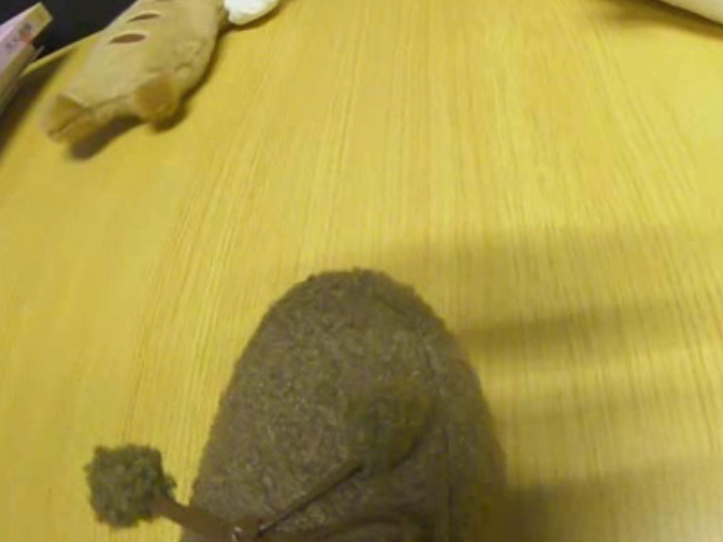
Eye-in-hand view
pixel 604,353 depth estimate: 19 cm.
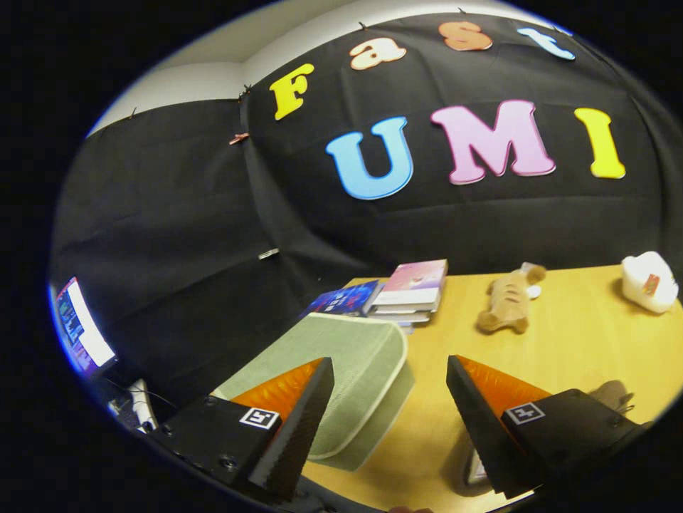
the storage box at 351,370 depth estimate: 25 cm.
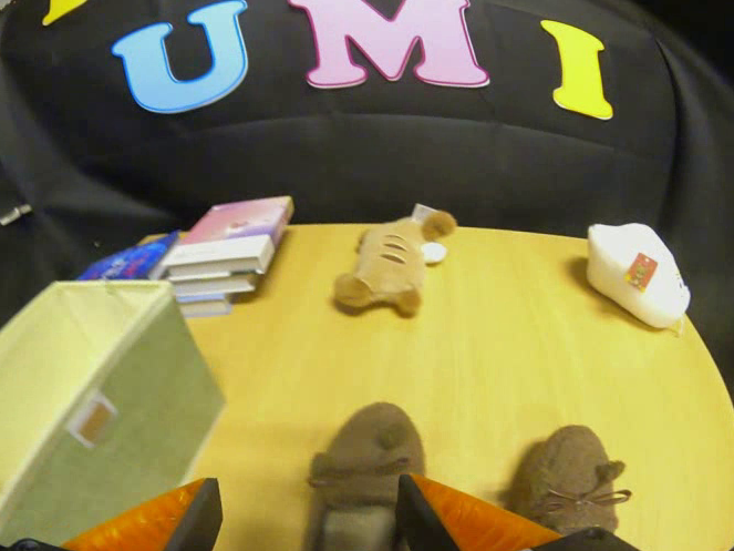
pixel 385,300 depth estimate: 48 cm.
